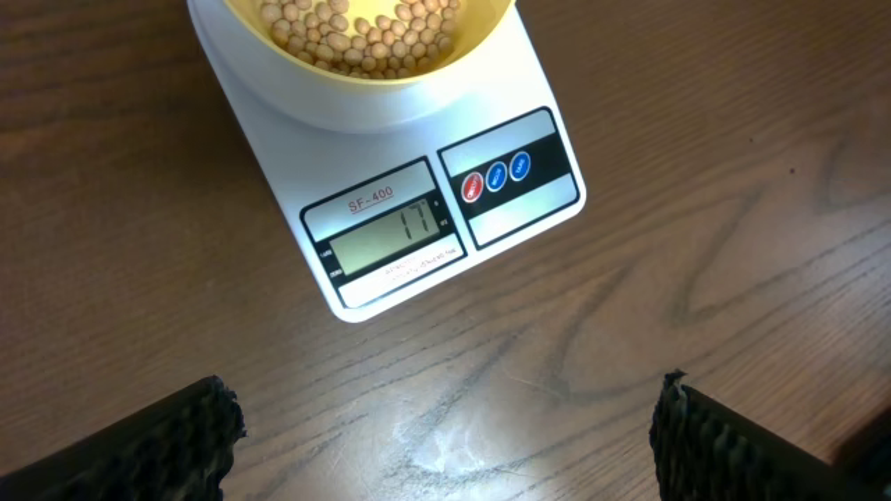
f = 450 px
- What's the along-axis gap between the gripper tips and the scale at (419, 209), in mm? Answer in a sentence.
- Moving straight along its axis, the tool tip reaches the level of the scale at (419, 209) after 140 millimetres.
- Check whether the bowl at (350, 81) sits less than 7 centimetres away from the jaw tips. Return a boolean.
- false
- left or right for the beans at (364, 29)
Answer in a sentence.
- The beans at (364, 29) is positioned to the gripper's left.
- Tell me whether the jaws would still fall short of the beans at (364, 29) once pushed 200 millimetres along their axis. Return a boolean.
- false
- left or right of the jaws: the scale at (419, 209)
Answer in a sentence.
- In the photo, the scale at (419, 209) is found to the left of the gripper.
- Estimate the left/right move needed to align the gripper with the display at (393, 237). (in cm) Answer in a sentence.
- The side-to-side move that centers the gripper on the display at (393, 237) is 2.7 centimetres left.
